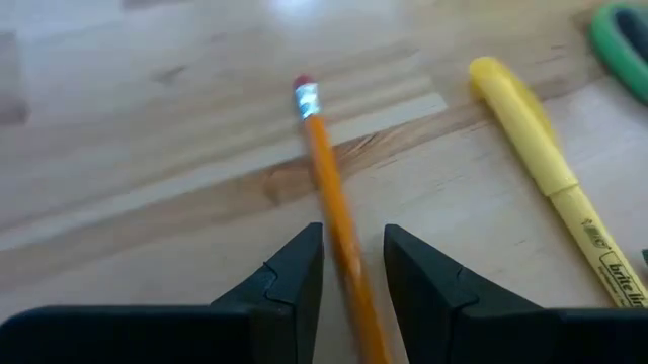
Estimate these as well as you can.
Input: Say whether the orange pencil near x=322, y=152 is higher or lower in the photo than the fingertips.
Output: higher
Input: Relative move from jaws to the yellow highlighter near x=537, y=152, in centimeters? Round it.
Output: 6cm to the right, 3cm up, 1cm forward
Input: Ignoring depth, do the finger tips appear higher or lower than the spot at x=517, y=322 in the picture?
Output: higher
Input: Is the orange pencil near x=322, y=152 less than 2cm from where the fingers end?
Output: no
